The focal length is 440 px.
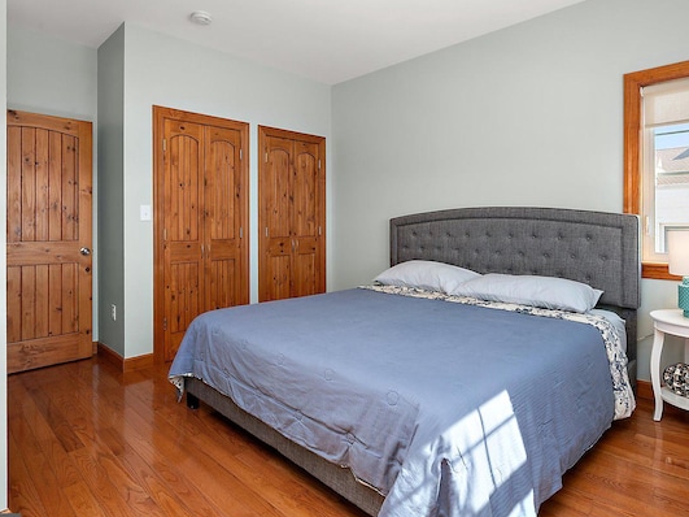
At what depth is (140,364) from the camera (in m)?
3.51

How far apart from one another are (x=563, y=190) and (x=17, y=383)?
13.5 feet

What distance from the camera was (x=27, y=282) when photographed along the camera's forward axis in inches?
136

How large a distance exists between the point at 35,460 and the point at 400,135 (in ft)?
11.8

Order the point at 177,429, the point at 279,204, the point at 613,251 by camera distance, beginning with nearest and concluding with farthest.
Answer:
1. the point at 177,429
2. the point at 613,251
3. the point at 279,204

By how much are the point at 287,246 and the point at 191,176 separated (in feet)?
3.92

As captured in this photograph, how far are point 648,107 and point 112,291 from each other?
4145mm

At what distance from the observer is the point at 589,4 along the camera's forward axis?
301 cm

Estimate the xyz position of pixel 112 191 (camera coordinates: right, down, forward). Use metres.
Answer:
(-1.89, -0.54, 3.63)

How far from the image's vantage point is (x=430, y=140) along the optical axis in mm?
3977

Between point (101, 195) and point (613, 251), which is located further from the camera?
point (101, 195)

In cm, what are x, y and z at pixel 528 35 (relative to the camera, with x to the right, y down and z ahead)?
(137, -165, 331)

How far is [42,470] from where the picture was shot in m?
1.98

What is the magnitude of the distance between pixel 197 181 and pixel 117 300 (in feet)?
3.85

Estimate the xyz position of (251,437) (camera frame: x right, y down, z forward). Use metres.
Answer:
(-0.49, 0.94, 2.33)

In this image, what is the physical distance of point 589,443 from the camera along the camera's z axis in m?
1.99

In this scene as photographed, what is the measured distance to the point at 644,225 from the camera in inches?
114

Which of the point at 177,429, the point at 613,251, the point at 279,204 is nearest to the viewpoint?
the point at 177,429

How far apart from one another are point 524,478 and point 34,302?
12.1 feet

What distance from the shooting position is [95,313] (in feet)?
12.8

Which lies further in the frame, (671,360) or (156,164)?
(156,164)

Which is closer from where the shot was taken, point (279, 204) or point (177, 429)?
point (177, 429)

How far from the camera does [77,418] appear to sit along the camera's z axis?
8.35 ft
